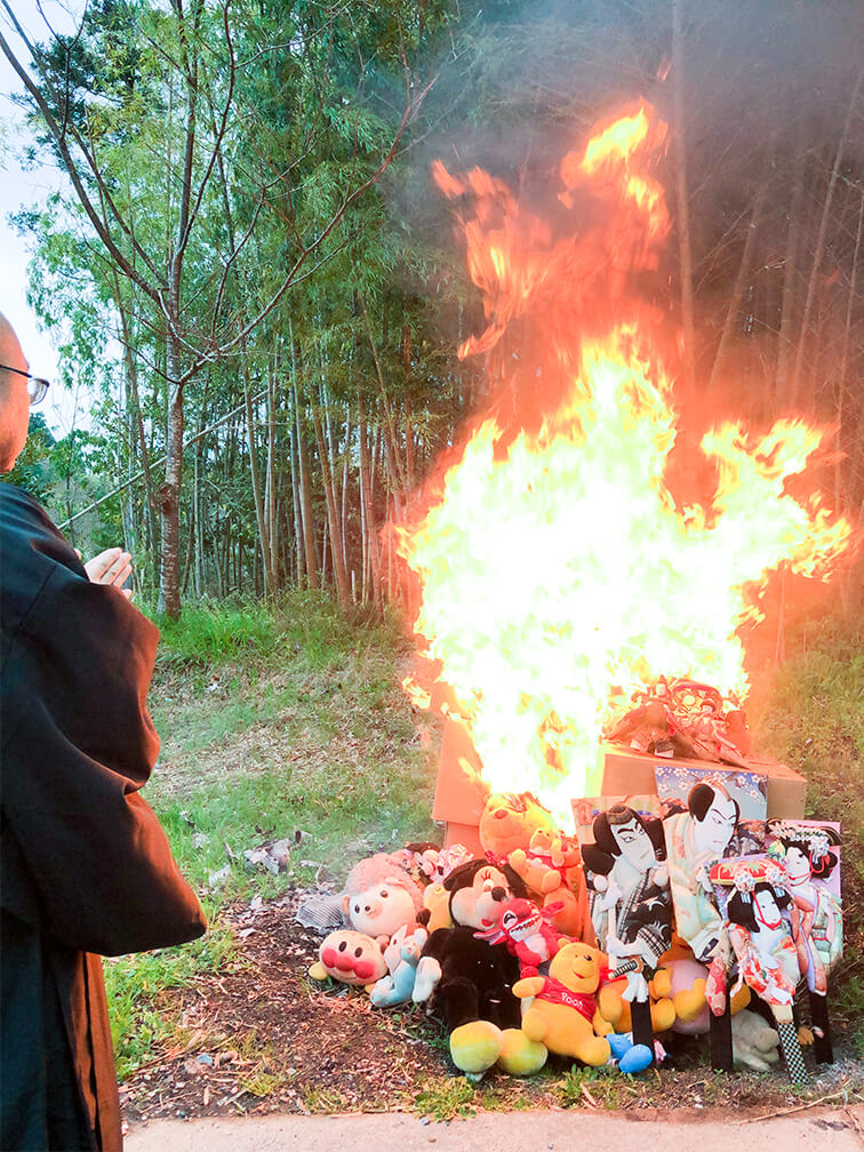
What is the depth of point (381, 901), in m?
2.832
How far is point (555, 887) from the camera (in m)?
2.812
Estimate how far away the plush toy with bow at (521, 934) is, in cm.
251.4
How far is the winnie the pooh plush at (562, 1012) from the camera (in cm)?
233.2
